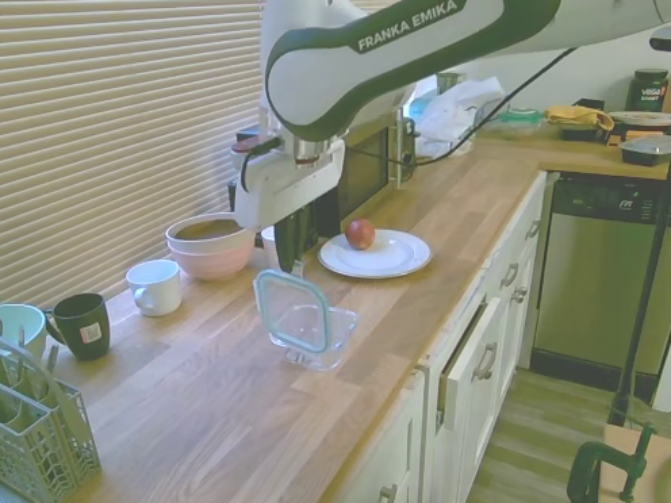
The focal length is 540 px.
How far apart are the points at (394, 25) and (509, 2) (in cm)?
8.4
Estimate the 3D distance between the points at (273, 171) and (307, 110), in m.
0.139
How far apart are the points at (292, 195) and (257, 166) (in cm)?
7.8
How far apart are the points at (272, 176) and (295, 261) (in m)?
0.164
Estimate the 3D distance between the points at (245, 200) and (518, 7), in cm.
33.3
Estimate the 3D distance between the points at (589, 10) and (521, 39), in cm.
4.7
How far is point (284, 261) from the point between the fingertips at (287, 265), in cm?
1.4
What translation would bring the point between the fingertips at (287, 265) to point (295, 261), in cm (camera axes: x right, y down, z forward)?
1.1, -0.6, -0.9
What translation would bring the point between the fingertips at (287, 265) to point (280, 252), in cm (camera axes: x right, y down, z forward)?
-0.9, -1.8, -1.9
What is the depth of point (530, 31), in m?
0.387
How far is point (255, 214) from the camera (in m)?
0.604
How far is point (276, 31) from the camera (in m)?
0.560
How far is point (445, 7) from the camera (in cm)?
39.5
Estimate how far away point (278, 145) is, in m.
0.616
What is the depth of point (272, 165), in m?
0.599
